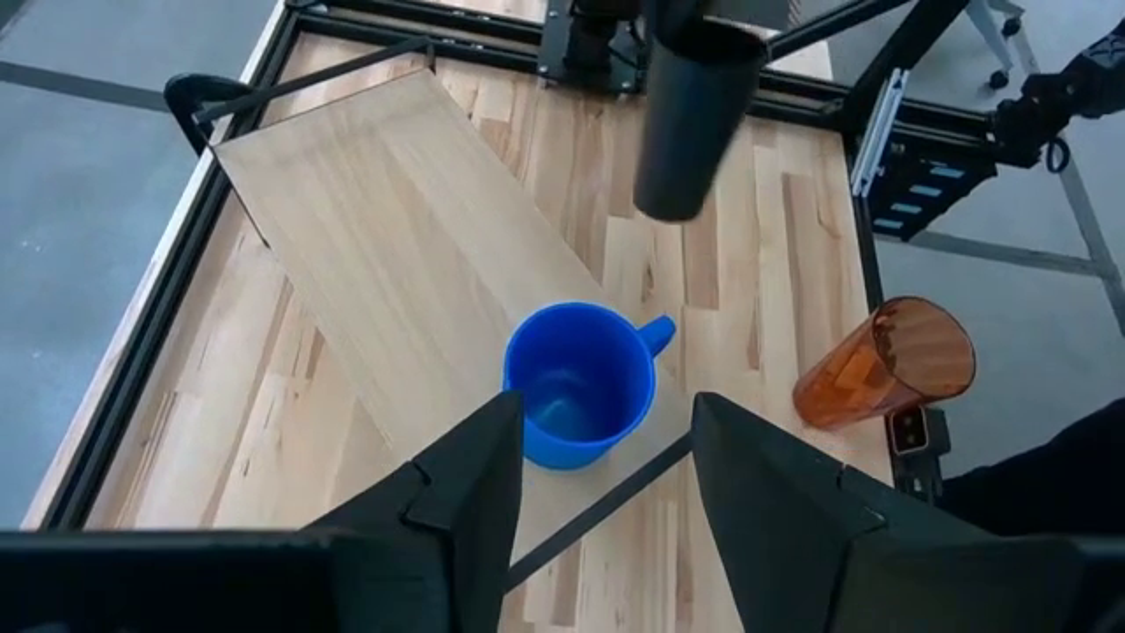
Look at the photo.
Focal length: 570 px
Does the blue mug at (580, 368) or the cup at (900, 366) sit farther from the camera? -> The cup is the farther one.
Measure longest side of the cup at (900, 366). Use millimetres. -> Best guess, 152 millimetres.
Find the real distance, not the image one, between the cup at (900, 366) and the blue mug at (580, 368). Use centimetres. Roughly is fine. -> Best guess: 28 centimetres.
